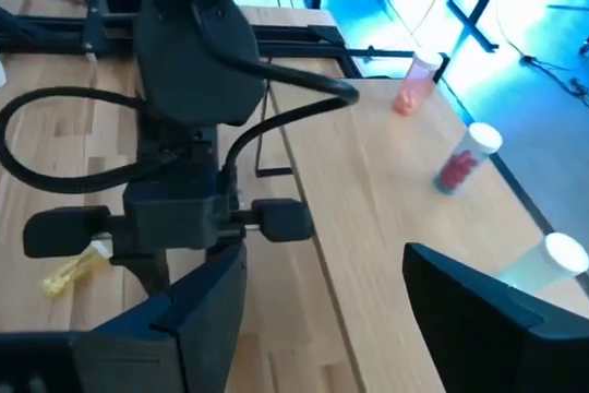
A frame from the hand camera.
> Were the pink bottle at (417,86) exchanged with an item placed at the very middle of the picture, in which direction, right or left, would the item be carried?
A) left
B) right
B
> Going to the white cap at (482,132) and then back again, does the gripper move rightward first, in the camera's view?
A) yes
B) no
A
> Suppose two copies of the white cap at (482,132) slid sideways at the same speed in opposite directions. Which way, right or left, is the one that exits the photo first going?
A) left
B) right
B
